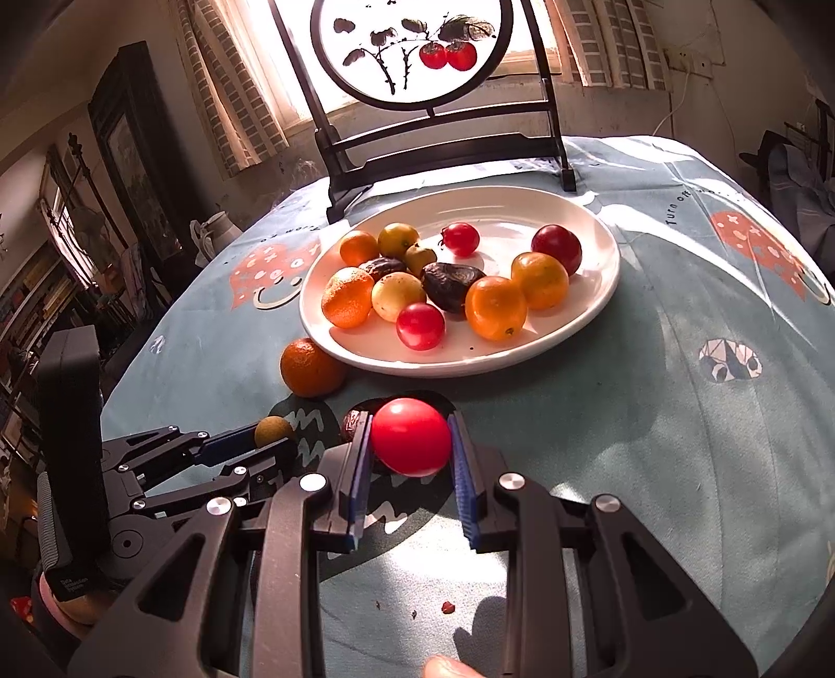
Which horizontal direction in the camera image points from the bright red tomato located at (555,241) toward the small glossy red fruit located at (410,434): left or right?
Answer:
left
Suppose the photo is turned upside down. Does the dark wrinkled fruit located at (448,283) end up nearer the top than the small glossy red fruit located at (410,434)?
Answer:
no
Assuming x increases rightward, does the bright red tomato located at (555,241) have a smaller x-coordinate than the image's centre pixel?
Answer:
no
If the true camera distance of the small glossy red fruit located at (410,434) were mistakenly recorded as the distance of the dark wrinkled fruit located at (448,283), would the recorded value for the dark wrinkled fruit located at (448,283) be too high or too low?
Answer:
too low
